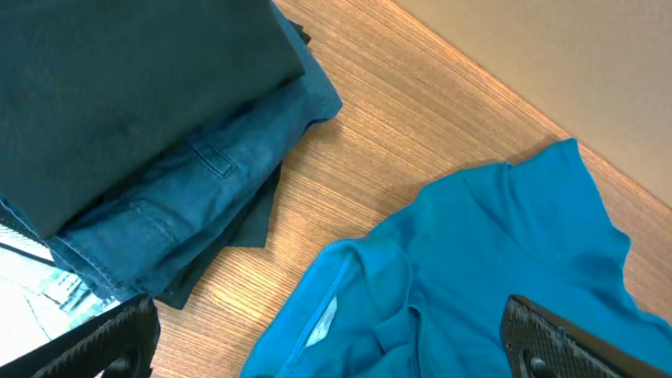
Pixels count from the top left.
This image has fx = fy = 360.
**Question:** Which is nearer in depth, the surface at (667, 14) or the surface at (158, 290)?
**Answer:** The surface at (158, 290).

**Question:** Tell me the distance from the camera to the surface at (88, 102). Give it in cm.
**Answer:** Roughly 18.2 centimetres.

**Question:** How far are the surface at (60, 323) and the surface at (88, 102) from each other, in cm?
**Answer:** Roughly 14.7 centimetres.

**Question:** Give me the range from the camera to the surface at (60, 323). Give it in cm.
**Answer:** Roughly 22.5 centimetres.

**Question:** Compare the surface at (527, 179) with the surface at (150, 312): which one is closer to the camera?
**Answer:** The surface at (150, 312).

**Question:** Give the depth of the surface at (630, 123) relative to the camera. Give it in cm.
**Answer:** Roughly 42.2 centimetres.

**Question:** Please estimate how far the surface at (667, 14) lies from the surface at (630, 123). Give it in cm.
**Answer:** Roughly 14.8 centimetres.

